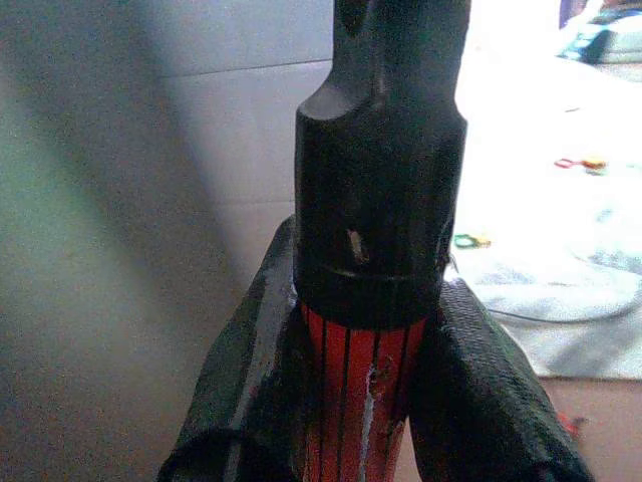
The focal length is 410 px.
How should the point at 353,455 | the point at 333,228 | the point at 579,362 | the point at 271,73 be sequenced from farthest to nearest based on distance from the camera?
the point at 579,362 → the point at 271,73 → the point at 353,455 → the point at 333,228

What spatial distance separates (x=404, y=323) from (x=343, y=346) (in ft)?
0.03

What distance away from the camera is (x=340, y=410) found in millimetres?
71

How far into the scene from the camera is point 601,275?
1144 millimetres

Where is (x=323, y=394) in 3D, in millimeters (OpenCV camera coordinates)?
(0, 27, 71)

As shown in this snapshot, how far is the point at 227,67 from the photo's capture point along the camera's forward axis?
630mm

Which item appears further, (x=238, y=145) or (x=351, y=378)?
(x=238, y=145)

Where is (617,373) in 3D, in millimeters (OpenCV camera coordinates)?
(659, 300, 914)

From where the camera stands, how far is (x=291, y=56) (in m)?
0.60

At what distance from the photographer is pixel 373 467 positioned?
0.266 ft

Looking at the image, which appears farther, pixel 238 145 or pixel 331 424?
pixel 238 145

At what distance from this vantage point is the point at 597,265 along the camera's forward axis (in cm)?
117.8

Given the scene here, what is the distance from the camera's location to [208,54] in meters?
0.62

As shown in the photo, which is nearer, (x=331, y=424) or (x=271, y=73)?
(x=331, y=424)

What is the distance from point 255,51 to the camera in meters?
0.61

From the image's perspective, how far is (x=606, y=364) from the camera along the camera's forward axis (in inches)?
36.76

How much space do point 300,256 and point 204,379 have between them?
0.075ft

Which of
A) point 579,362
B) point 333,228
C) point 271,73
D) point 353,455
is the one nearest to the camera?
point 333,228

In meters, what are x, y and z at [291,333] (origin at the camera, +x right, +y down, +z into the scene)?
(-0.005, 0.014, 0.062)

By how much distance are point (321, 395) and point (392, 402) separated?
12mm

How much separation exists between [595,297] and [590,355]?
202 millimetres

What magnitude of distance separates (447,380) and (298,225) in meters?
0.03

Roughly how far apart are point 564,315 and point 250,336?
1.19 metres
